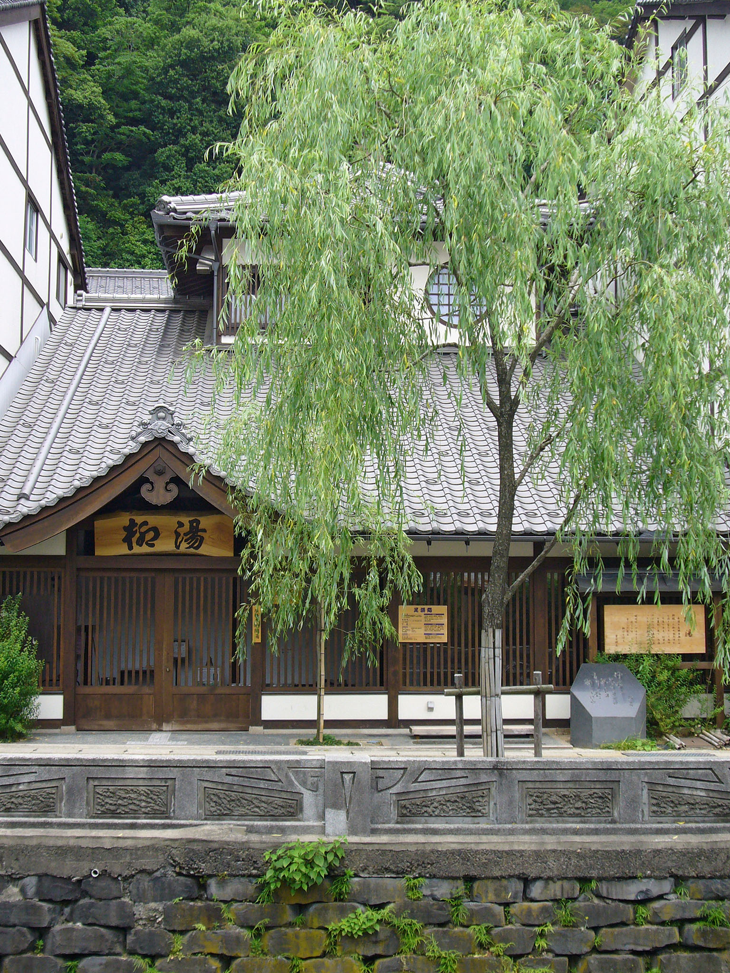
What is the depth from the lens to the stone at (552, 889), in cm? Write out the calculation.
Edges: (525, 890), (579, 889)
Physical size parallel to the image plane ≈ 35.8 cm
Apparent size = √((579 - 525)² + (890 - 889)²) = 54 px
Focal length ≈ 1380 px
Depth = focal length × physical size / apparent size = 1380 × 35.8 / 54 = 914.9 cm
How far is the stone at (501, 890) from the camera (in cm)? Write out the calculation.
Edges: (472, 892), (523, 890)
Physical size parallel to the image plane ≈ 34.1 cm
Apparent size = √((523 - 472)² + (892 - 890)²) = 51 px
Depth = focal length × physical size / apparent size = 1380 × 34.1 / 51 = 922.7 cm
